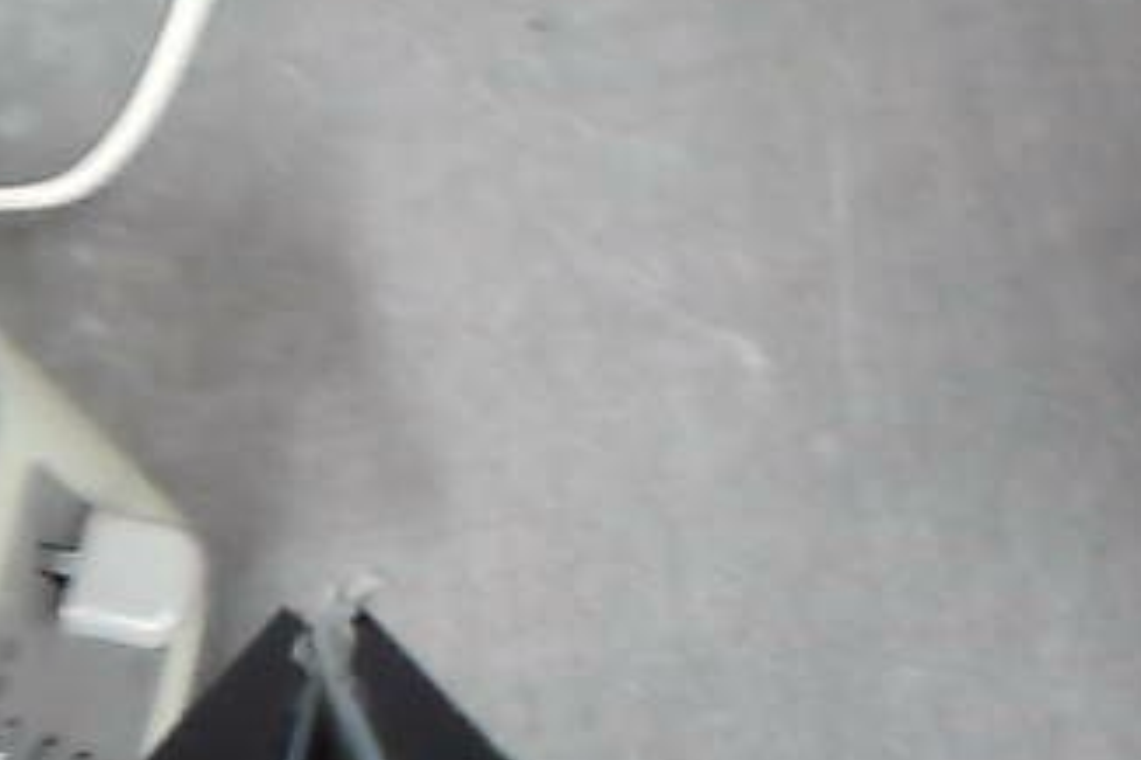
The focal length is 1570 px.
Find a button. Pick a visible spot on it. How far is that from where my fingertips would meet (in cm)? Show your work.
Where the fingertips would meet: at (347, 639), depth ≈ 13.4 cm
Button: at (120, 579), depth ≈ 33.6 cm
Ahead = object depth - fingertip depth = 33.6 - 13.4 = 20.2 cm
Right of the fingertips ≈ -4.9 cm
Down from the fingertips ≈ 2.6 cm
Distance = √(ahead² + right² + down²) = √(20.2² + (-4.9)² + 2.6²) = 20.9 cm
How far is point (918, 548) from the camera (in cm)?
44.1
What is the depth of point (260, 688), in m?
0.11
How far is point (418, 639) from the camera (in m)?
0.46
